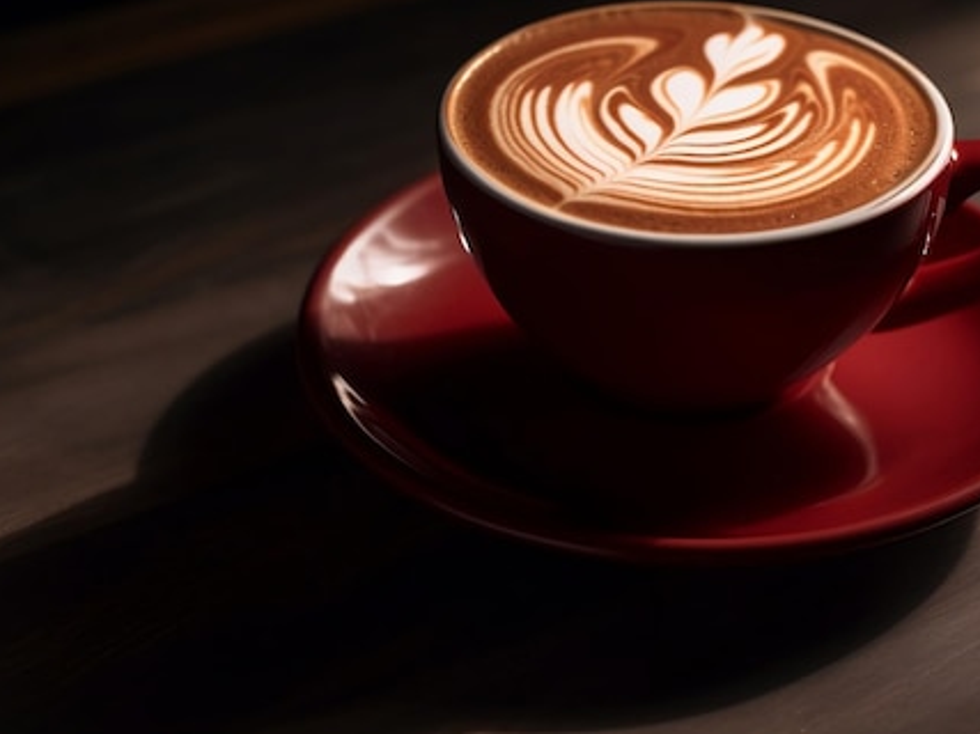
So is the red coffee cup at (714,207) further from the camera than 24 cm, would you say? Return JSON. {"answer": true}
Checking: how far is the cup rim at (719,237) from my camera right now? Use cm. Return JSON. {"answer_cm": 47.9}
distance camera the red saucer at (657,473)
Use cm. Return JSON. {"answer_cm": 51.1}
Answer this for the image: the spot at pixel (262,239) closer to the camera than the spot at pixel (375,448)? Return JSON. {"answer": false}
